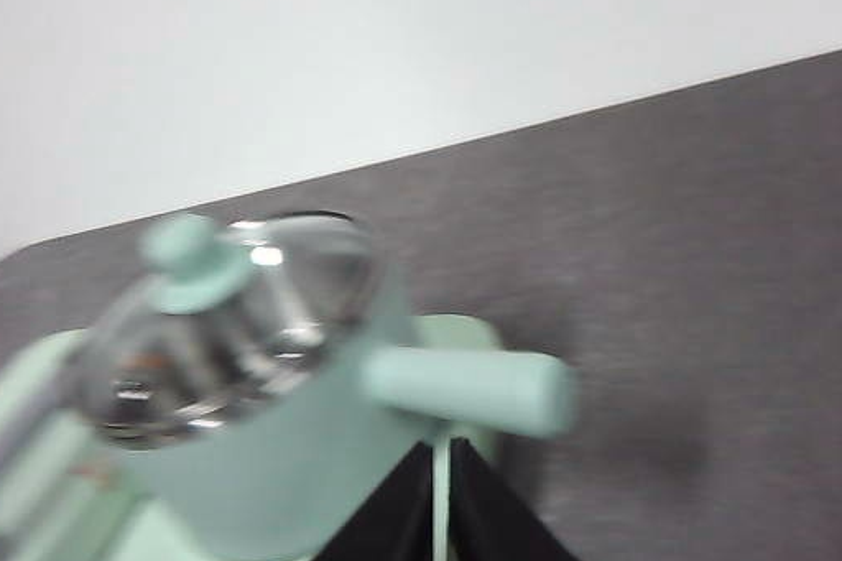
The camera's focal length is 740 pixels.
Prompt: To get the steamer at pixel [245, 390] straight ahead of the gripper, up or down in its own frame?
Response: down

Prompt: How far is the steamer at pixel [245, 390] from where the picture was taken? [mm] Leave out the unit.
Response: 285

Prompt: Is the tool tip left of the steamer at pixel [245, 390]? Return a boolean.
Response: false

